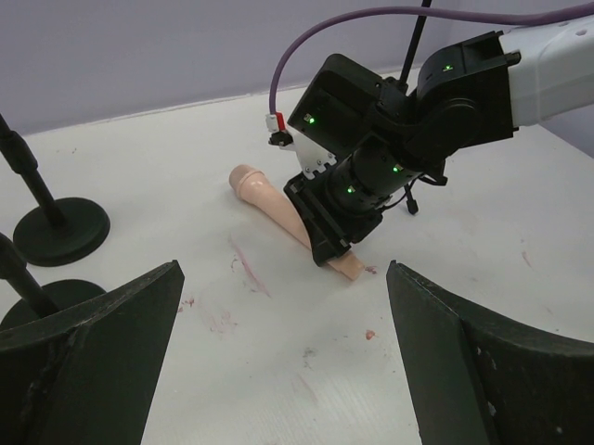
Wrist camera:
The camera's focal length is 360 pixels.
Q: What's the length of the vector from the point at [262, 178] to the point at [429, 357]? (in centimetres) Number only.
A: 44.8
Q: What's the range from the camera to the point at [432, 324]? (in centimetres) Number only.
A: 10.1
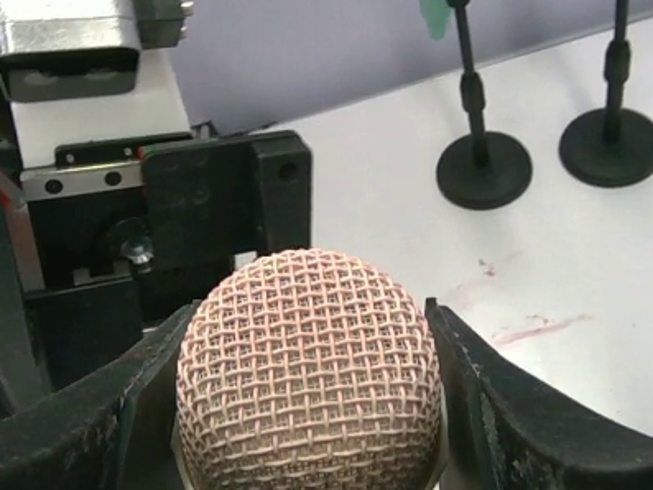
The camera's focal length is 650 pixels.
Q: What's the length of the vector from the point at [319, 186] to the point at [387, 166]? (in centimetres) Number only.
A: 8.8
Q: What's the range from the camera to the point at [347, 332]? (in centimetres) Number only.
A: 10.5
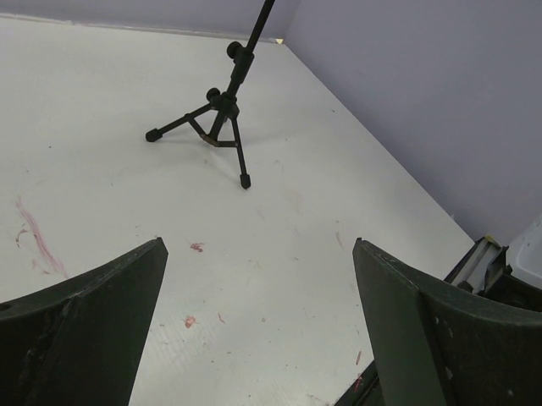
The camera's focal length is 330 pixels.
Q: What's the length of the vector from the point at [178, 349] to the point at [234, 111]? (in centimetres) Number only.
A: 30.8
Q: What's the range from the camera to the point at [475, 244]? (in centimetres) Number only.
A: 72.1
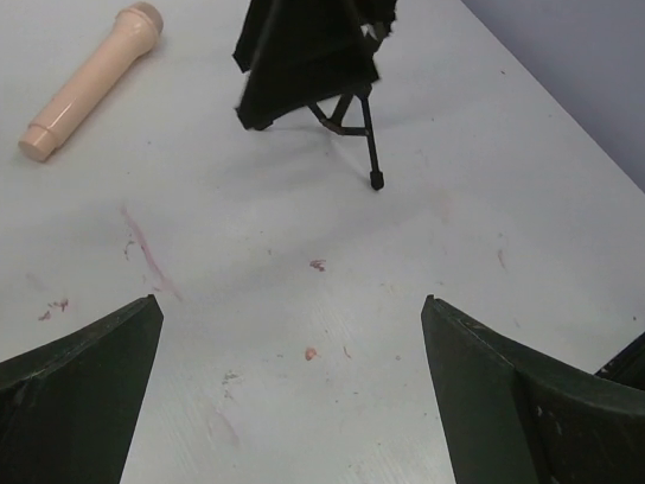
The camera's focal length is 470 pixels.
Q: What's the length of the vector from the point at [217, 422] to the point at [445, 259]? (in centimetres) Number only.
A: 30.1
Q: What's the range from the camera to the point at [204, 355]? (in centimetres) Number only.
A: 38.3
